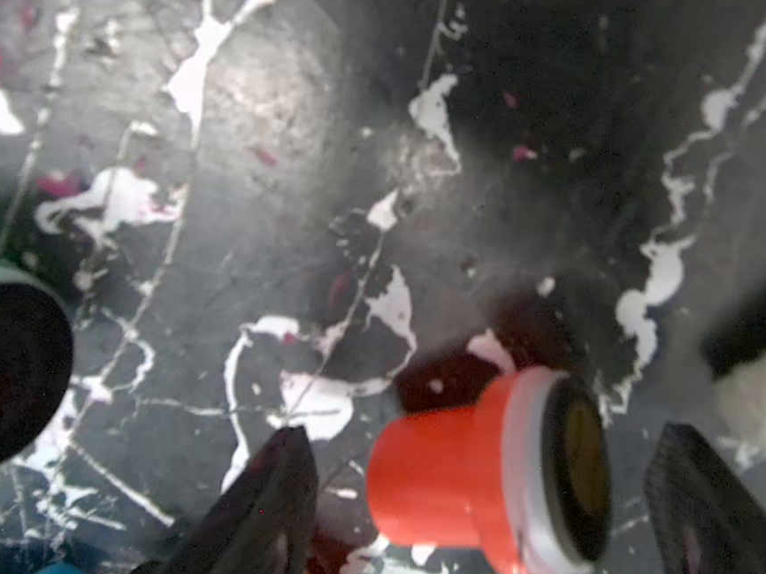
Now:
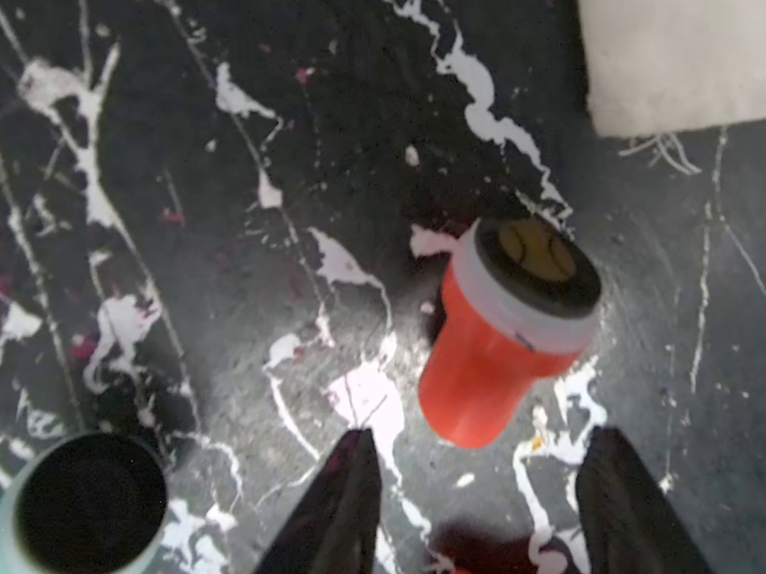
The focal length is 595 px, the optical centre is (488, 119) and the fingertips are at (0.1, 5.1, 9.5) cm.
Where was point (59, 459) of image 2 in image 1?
out of view
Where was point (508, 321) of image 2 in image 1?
[521, 509]
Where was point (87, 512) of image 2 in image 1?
out of view
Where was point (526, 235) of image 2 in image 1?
[584, 433]
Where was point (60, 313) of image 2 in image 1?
[53, 140]
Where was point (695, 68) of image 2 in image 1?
out of view
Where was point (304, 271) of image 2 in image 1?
[356, 290]
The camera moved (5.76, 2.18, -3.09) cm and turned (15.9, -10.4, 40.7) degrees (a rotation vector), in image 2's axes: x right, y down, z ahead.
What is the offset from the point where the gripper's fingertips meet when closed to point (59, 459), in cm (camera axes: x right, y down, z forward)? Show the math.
Match in image 1: out of view, so can't triangulate
Estimated depth ≈ 10.2 cm
Right of the camera ≈ -7.4 cm
Down from the camera ≈ 5.5 cm
From the fingertips = (right, down, depth) - fingertips = (-7.4, 5.5, 10.2) - (0.1, 5.1, 9.5) = (-7.5, 0.4, 0.7) cm
Between the fingers? no
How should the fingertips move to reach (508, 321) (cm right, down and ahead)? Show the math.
Match in image 1: (521, 509)
Lens distortion: small
With the camera's turn undone = (521, 509) rotated by (-15.9, 10.4, -40.7) degrees = (1053, 623)
Disparity in x = 1053 - 508 = 545 px
Pixels from centre = 1053 - 488 = 565 px
Depth = (focal length × move right - pixels from centre × move ahead) / disparity = (595 × 5.76 - 565 × (-3.09)) / 545 = (3427.2 - (-1745.85)) / 545 = 5173.05 / 545 = 9.5 cm
Right of the camera ≈ 0.3 cm
Down from the camera ≈ 3.0 cm
From the fingertips = (right, down, depth) - fingertips = (0.3, 3.0, 9.5) - (0.1, 5.1, 9.5) = (0.2, -2.1, 0.0) cm
Between the fingers? no
